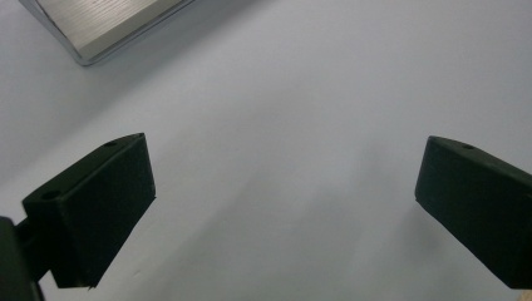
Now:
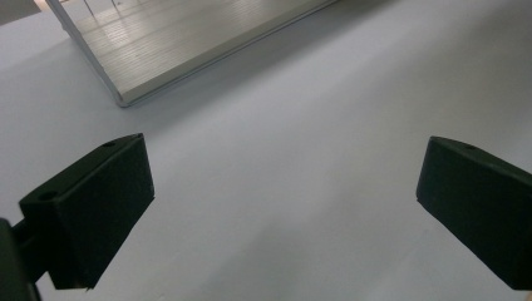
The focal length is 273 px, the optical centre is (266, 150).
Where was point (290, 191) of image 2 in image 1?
[278, 149]
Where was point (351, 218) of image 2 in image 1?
[349, 177]
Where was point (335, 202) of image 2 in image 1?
[330, 159]
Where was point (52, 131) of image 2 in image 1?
[7, 99]
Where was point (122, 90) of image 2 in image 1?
[78, 46]
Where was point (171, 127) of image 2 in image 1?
[140, 85]
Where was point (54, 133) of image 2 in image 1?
[10, 102]
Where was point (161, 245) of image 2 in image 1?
hidden
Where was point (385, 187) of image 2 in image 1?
[389, 138]
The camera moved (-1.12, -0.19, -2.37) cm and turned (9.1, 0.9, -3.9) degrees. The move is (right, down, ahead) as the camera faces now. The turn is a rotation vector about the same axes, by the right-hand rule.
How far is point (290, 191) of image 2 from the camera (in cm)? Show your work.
Match in image 1: (278, 149)
Lens distortion: small
Corrected for the turn = (278, 149) rotated by (-9.1, -0.9, 3.9) degrees = (272, 193)
Shift in x = 272 − 290 = -18 px
Pixels from centre = 272 − 266 = 6 px
Depth = (focal length × move right − pixels from centre × move ahead) / shift = (273 × (-1.12) − 6 × (-2.37)) / (-18) = (-305.76 − (-14.22)) / (-18) = -291.54 / (-18) = 16.2 cm
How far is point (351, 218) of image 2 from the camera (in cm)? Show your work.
Match in image 1: (349, 177)
Lens distortion: small
Corrected for the turn = (349, 177) rotated by (-9.1, -0.9, 3.9) degrees = (343, 227)
Shift in y = 227 − 218 = 9 px, too small to triangulate
Depth by eye ≈ 14.9 cm
